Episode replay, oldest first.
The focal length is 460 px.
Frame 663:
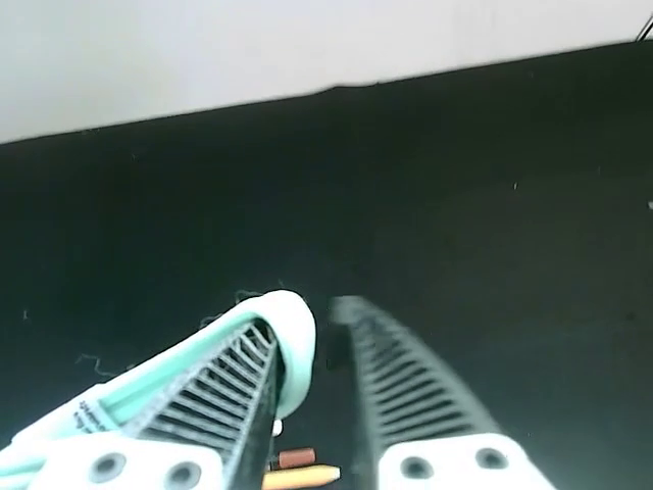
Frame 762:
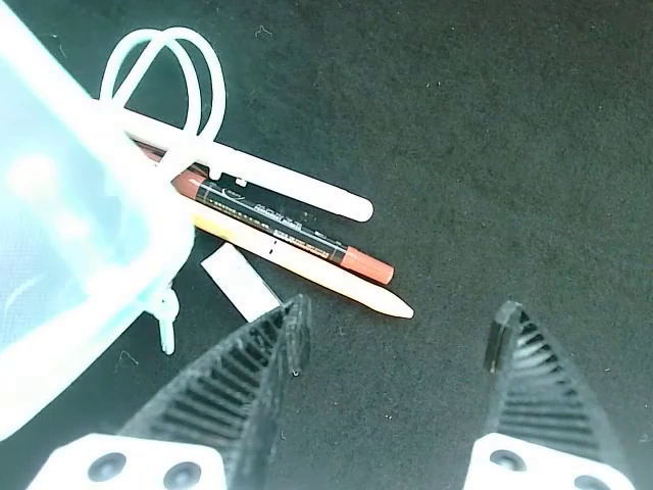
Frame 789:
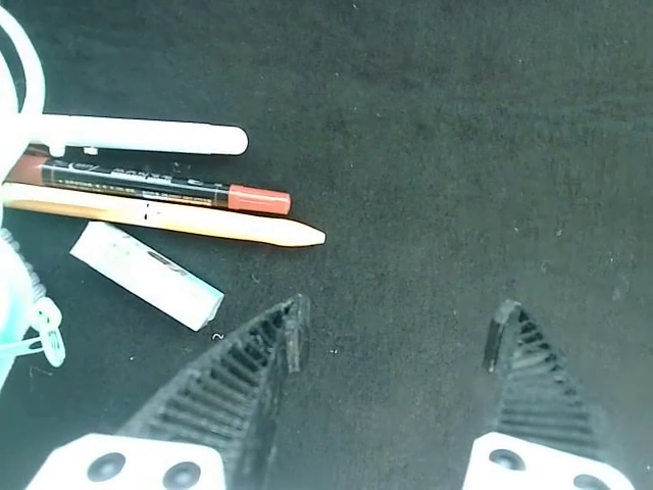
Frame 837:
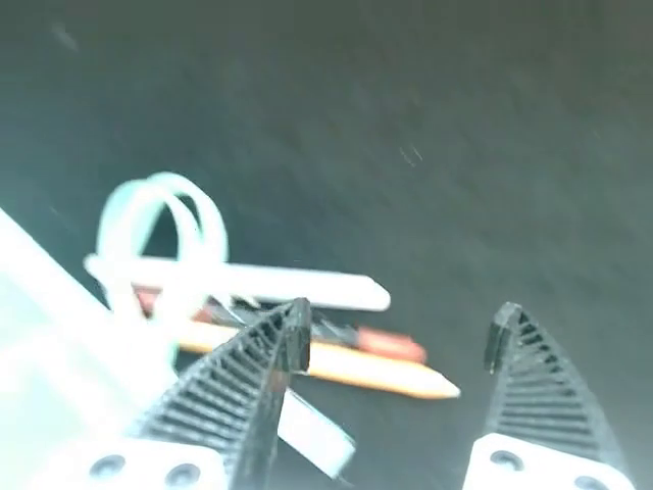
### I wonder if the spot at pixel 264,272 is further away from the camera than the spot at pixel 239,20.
Nope

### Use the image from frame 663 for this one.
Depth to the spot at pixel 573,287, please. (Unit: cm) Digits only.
39

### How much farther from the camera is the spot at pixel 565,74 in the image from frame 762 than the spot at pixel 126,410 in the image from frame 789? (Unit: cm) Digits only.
5

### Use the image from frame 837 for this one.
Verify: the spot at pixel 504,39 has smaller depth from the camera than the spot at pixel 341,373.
Nope

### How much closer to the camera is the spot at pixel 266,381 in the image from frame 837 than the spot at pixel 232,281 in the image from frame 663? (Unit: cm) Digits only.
31

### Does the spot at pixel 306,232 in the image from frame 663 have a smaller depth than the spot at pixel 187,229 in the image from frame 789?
Nope

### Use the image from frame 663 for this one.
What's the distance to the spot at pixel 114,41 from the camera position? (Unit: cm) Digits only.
42

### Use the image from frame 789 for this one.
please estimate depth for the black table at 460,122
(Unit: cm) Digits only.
22

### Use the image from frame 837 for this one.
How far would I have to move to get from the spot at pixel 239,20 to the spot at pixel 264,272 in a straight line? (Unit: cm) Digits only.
17

